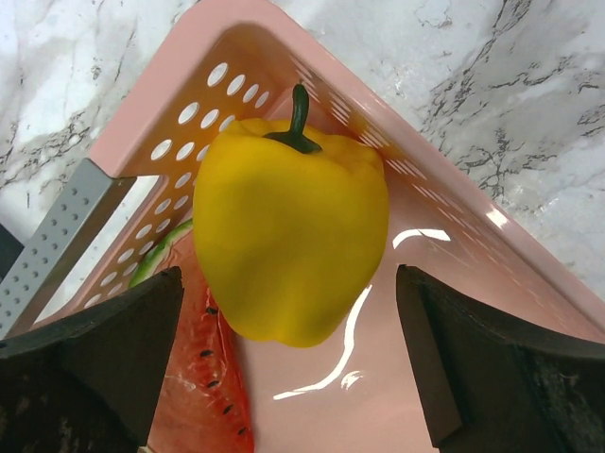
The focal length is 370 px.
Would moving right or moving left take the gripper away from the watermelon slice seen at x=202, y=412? Right.
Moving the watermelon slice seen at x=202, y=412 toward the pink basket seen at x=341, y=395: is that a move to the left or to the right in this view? Right.
